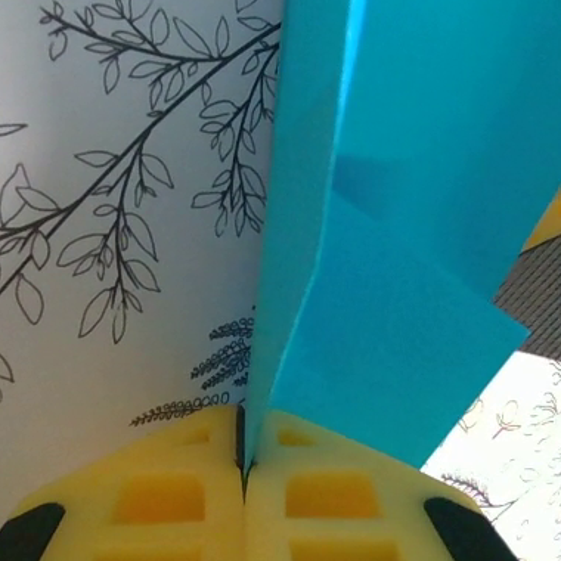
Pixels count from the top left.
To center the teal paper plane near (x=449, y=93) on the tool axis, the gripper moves 3.8 cm to the right and 4.8 cm up.
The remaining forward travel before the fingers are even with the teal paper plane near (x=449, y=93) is 3.8 cm.
